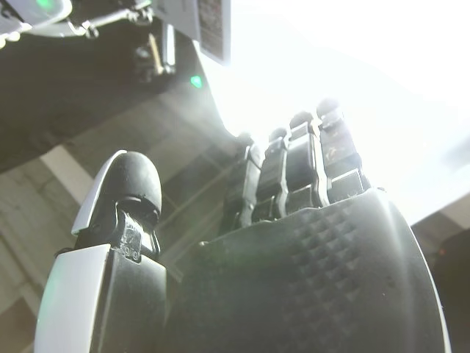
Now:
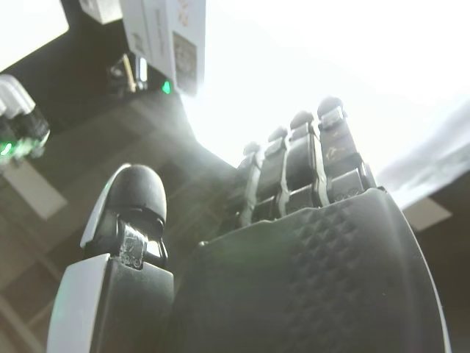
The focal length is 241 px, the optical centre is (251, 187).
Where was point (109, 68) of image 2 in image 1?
[136, 49]
